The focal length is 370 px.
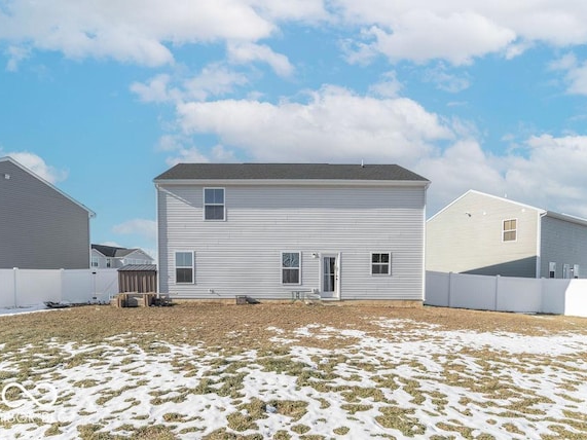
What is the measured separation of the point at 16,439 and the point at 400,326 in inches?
388

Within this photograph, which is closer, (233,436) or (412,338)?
(233,436)

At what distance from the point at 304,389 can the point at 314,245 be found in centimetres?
1116

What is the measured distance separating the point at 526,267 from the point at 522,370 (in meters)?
15.9

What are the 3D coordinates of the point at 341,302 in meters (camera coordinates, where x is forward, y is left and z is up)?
(16.49, -2.17, -3.71)

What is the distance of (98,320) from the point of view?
39.7 feet

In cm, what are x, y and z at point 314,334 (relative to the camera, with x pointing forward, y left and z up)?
(996, -56, -309)

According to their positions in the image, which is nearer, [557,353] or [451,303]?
[557,353]

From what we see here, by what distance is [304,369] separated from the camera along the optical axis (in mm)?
6575

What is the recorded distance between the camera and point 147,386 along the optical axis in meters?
5.82

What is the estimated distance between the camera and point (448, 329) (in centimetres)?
1124

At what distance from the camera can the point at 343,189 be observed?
16814 mm

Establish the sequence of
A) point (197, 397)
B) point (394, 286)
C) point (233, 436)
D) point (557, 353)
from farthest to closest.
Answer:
point (394, 286) > point (557, 353) > point (197, 397) > point (233, 436)

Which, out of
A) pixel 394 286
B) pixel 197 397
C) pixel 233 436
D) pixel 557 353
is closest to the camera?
pixel 233 436

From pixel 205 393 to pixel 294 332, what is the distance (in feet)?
15.9

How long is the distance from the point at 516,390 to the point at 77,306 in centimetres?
1678

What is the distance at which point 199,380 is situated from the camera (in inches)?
236

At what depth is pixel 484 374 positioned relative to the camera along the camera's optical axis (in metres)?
6.68

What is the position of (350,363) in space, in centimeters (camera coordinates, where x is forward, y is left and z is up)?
(708, -109, -276)

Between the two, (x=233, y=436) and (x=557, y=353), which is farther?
(x=557, y=353)

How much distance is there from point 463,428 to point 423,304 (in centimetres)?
1320

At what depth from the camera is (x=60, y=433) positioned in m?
4.45

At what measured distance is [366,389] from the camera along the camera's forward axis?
225 inches
